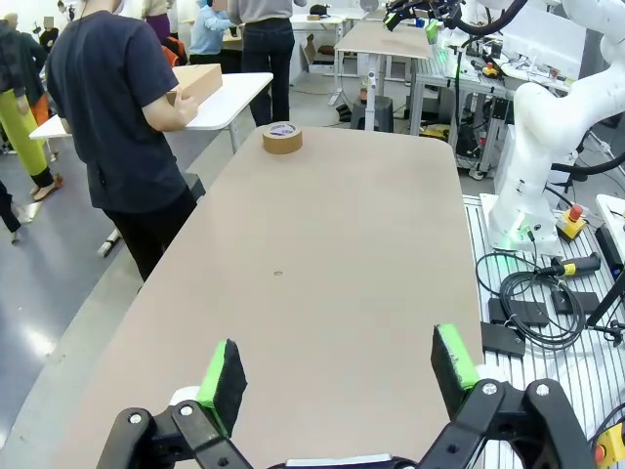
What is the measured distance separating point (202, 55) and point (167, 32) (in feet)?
3.739

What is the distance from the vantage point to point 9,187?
8.614ft

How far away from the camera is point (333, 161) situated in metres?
0.892

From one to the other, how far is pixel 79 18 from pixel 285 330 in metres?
1.000

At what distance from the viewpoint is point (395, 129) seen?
2.867 m

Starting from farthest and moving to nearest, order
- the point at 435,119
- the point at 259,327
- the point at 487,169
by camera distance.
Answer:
the point at 435,119, the point at 487,169, the point at 259,327

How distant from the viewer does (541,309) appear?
679 mm

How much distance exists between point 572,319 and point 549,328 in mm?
82

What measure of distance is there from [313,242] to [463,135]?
2220 mm

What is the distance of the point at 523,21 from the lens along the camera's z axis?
165.9 centimetres

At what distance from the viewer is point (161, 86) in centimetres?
80.3

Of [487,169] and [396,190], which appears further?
[487,169]

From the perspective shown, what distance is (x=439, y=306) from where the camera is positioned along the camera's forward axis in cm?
55.5

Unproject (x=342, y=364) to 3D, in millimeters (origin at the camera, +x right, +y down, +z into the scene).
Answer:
(46, 182, 489)

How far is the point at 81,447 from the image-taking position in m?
0.375

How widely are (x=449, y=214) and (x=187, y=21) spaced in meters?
4.385

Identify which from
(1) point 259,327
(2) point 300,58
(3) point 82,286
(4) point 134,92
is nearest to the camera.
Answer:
(1) point 259,327

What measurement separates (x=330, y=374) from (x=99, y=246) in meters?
2.015

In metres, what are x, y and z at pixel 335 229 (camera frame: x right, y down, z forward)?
(0.049, -0.019, 0.702)

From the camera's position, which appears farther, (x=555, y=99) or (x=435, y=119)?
(x=435, y=119)

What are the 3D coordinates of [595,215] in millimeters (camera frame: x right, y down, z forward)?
(2102, -173, 2003)

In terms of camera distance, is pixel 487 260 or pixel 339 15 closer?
pixel 487 260

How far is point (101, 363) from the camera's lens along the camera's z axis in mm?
483
